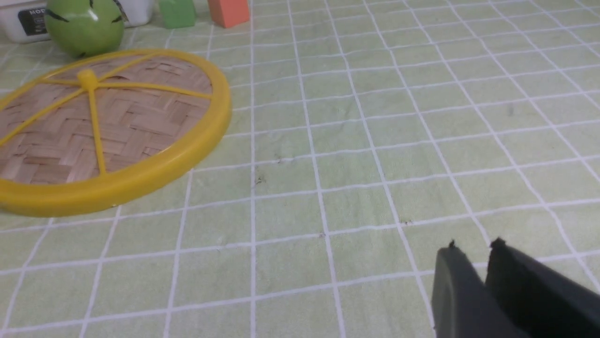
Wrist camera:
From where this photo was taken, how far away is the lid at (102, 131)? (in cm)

About 33.2 centimeters

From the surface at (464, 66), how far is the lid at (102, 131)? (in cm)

About 31.1 centimeters

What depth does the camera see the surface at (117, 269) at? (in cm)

About 25.5 centimeters

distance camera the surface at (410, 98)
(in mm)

About 354 millimeters

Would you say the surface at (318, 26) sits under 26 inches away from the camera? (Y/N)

Y

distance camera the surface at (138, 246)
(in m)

About 0.267 meters

